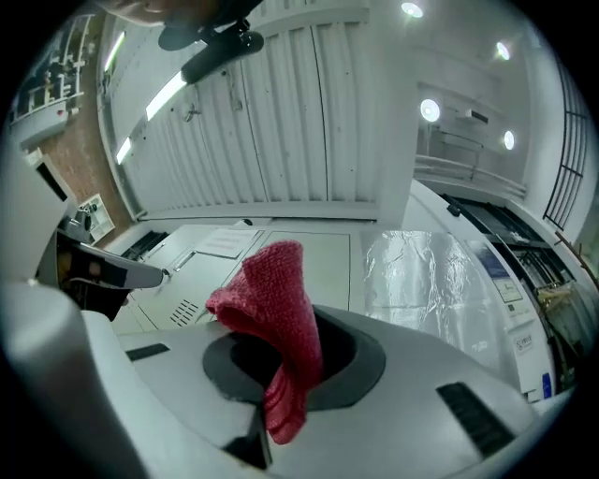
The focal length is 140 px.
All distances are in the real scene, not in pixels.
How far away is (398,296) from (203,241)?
2.187 feet

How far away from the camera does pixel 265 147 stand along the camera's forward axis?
51.09 inches

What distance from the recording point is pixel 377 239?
1.582 feet

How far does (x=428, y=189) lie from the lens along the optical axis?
1.791 metres

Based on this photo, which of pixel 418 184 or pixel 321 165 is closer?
pixel 321 165

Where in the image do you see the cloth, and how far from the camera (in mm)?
(270, 305), 57 mm

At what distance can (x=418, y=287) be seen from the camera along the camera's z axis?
0.298 meters

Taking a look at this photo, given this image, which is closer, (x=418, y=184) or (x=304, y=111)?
(x=304, y=111)

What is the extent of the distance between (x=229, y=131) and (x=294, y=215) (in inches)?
47.46

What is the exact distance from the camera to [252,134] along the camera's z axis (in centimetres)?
123.3

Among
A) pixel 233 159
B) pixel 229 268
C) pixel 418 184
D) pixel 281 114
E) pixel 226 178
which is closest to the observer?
pixel 229 268

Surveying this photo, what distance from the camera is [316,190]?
1.445m

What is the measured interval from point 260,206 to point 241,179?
423 mm

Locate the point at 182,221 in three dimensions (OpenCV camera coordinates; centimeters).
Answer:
(-203.5, -28.8, 206.4)

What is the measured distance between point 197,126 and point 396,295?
238.4 cm

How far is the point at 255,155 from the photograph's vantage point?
1.371m

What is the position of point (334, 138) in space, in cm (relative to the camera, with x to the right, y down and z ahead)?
(31.7, -88.7, 109.9)

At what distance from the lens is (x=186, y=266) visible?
1.267 ft
